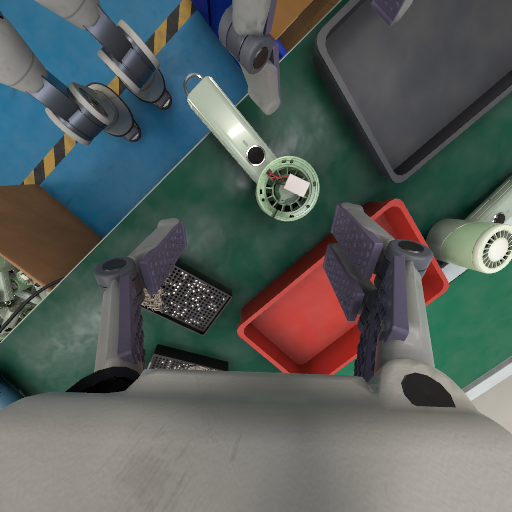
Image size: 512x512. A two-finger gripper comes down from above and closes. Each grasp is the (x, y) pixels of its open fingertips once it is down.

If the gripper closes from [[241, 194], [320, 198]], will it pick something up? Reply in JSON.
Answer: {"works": true}

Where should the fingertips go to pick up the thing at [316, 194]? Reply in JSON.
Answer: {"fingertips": [[271, 224], [293, 147]]}

